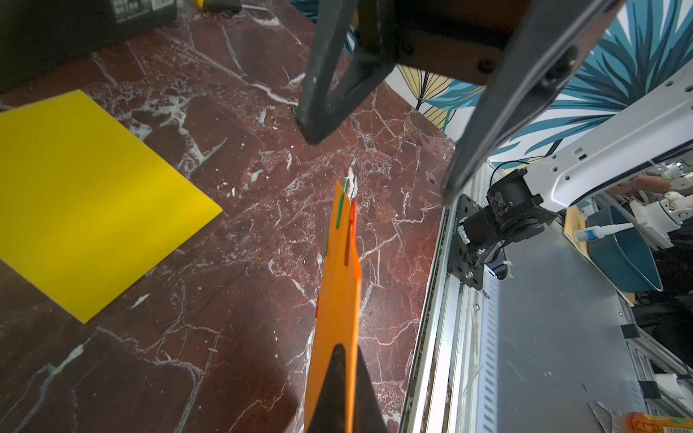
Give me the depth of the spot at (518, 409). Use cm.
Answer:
Approximately 34.9 cm
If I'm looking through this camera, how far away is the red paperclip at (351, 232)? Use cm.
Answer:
Approximately 9.6 cm
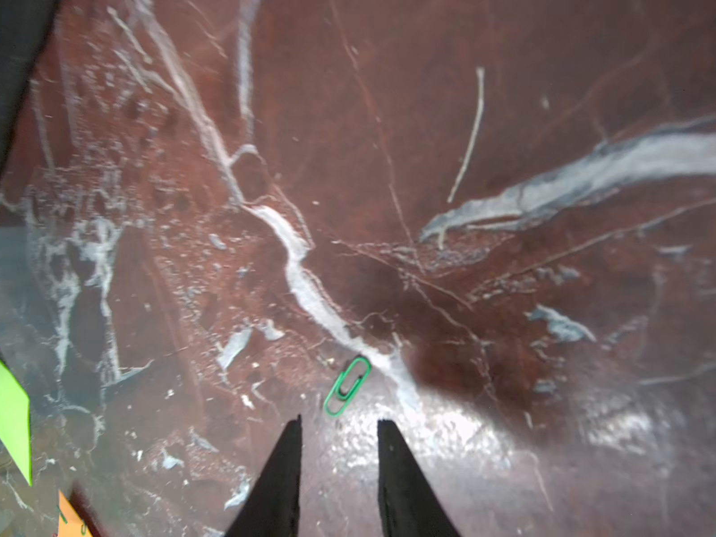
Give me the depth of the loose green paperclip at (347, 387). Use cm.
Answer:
Approximately 12.3 cm
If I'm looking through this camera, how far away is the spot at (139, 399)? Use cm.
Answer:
Approximately 19.6 cm
